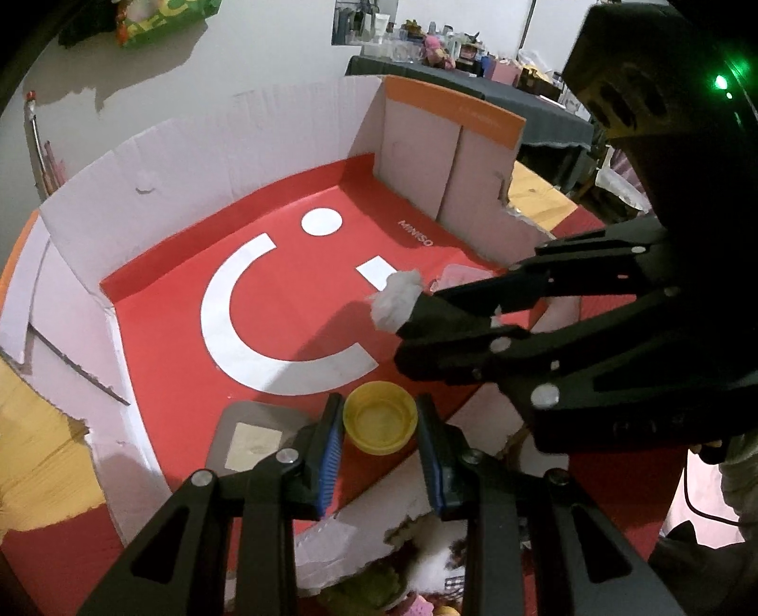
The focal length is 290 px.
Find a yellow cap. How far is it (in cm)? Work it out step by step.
Position in the image: (380, 417)
Opposite edges: (380, 380), (380, 456)
Span in the image = 456 - 380 = 76 px
Real span: about 3.1 cm
Distance from the camera = focal length * real span / span in the image = 290 * 3.1 / 76 = 11.8 cm
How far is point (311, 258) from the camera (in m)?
0.189
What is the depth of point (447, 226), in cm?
22.0
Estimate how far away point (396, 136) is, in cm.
20.2
